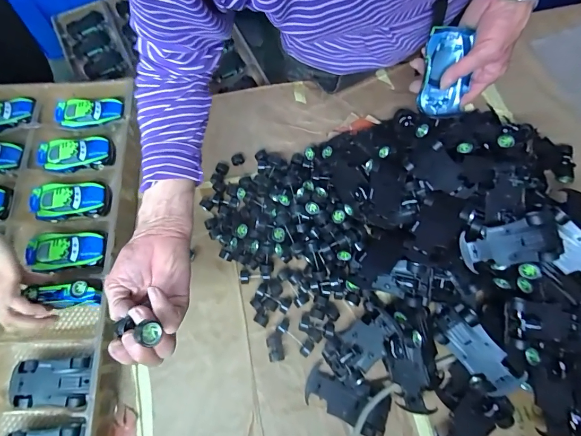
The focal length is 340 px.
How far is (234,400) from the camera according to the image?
46.3 cm

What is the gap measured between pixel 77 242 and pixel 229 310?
24.2 centimetres

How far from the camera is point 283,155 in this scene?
1.868 feet

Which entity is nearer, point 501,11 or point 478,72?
point 501,11

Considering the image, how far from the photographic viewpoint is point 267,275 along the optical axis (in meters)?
0.493

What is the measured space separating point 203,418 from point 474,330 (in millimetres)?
365

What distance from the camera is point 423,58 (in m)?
0.447

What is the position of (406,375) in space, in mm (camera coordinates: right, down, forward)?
(140, 193, 453)

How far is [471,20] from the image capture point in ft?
1.389

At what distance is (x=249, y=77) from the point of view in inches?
35.21

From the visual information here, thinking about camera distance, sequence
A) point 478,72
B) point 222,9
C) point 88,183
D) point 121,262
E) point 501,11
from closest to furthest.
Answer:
point 222,9 < point 121,262 < point 501,11 < point 478,72 < point 88,183

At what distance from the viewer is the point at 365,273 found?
1.541ft

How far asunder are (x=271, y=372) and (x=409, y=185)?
325 millimetres

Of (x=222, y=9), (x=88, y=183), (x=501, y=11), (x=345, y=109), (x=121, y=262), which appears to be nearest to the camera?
(x=222, y=9)

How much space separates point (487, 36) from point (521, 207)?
215mm

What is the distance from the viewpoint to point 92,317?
1.556 ft

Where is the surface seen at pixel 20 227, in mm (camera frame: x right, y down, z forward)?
(-414, 14, 487)

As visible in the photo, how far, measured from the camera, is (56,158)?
0.505 meters

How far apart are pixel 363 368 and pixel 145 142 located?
0.391m

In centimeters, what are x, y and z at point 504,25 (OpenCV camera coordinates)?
(23.4, -21.4, 39.3)

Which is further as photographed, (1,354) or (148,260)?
(1,354)

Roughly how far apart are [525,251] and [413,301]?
0.142 m

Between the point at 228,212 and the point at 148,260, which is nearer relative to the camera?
the point at 148,260
